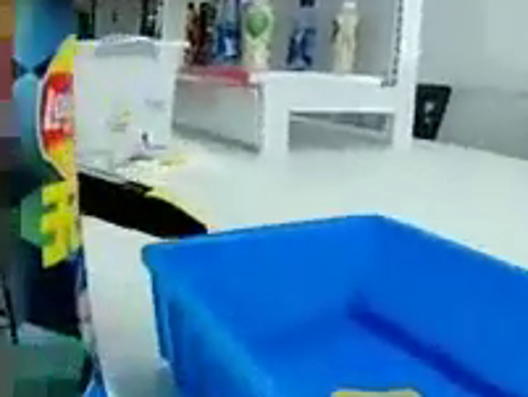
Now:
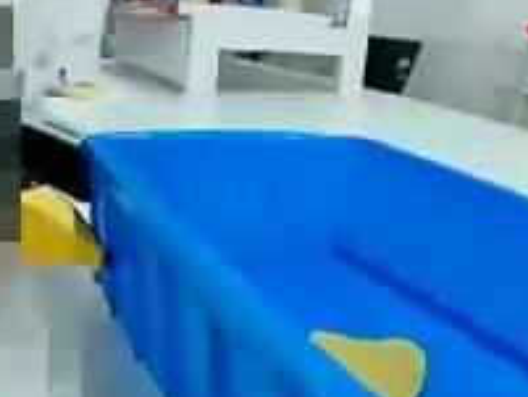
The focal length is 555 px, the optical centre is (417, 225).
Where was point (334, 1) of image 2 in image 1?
[383, 62]
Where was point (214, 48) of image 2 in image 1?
[284, 112]
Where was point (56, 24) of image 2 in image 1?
[132, 93]
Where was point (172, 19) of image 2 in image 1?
[241, 86]
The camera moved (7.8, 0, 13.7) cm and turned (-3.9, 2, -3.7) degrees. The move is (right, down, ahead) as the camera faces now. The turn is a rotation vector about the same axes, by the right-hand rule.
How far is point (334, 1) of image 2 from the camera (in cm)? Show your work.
Same point in image 1: (383, 62)
Lens distortion: too large to triangulate
Depth ≈ 109.3 cm
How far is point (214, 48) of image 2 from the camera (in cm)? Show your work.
Same point in image 1: (284, 112)
Lens distortion: too large to triangulate
Depth ≈ 92.5 cm
